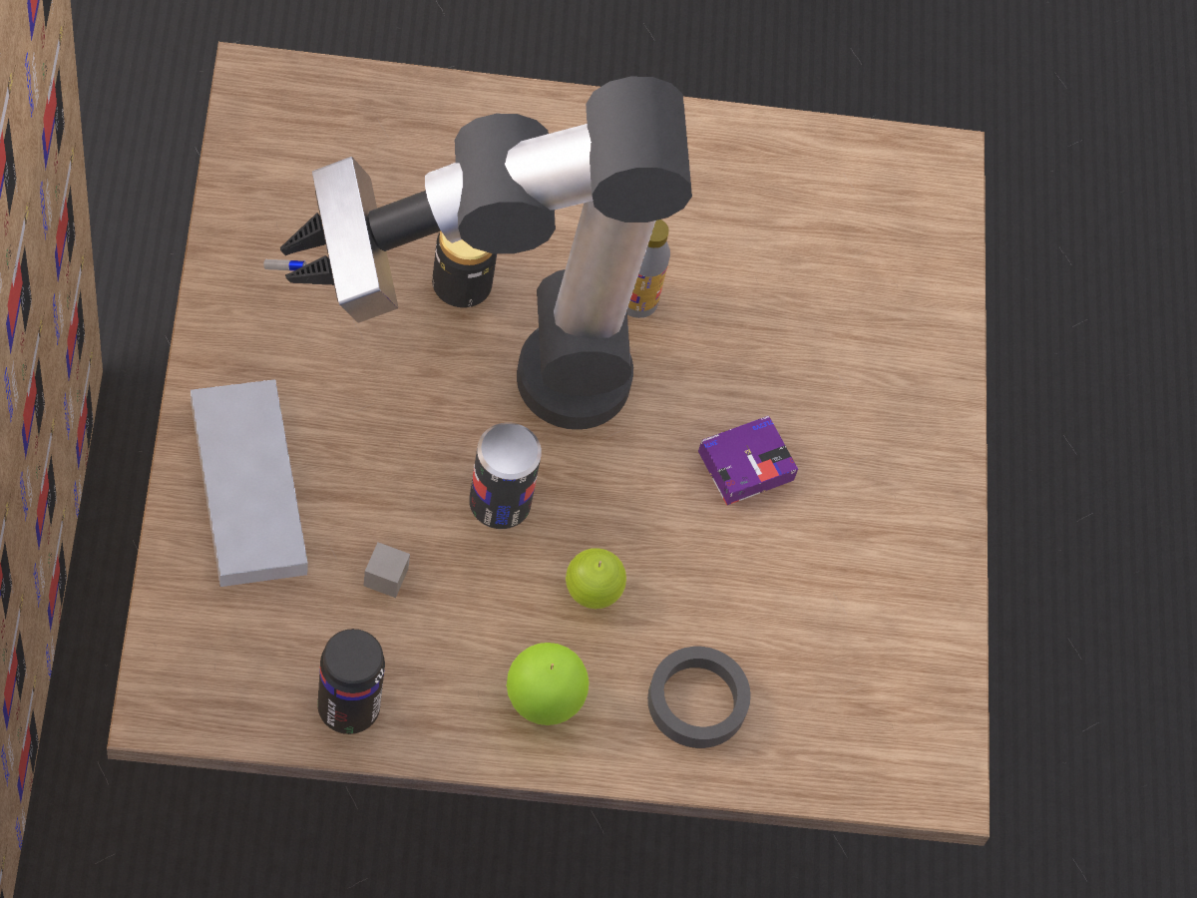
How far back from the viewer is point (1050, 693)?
3.816m

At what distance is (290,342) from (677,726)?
604 millimetres

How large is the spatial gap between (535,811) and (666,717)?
34.33 inches

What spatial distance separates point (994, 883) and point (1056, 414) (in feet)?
2.414

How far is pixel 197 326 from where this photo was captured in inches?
117.97

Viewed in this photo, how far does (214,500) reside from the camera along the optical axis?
9.411 feet

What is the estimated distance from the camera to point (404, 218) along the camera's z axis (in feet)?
8.947

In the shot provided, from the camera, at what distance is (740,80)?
13.952 ft

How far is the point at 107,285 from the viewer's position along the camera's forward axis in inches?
155.63

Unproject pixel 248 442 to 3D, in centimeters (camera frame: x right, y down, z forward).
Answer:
(-36.7, -0.7, 290.5)

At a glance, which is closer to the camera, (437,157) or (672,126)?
(672,126)

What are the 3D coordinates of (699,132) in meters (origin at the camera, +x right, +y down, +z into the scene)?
(0.117, -0.366, 3.194)

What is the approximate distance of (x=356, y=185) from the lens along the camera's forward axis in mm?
2751

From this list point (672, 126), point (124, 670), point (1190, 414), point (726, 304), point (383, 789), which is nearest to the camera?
point (672, 126)

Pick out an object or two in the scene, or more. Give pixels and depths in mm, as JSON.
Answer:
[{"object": "battery", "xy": [283, 264], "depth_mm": 2770}, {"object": "box", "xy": [248, 483], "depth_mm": 2882}]

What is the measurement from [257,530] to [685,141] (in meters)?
0.623

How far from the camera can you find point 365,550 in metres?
2.892

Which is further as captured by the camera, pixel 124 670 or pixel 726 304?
pixel 726 304
